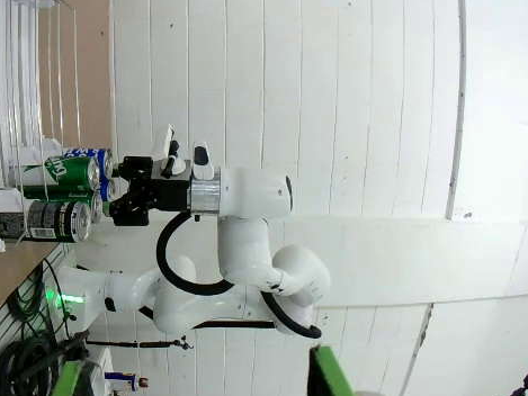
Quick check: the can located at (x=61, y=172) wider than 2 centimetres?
Yes
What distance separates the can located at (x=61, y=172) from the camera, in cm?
55.6 centimetres
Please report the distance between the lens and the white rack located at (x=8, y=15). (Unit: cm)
49.4 centimetres
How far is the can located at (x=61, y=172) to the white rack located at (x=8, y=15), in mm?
262 millimetres
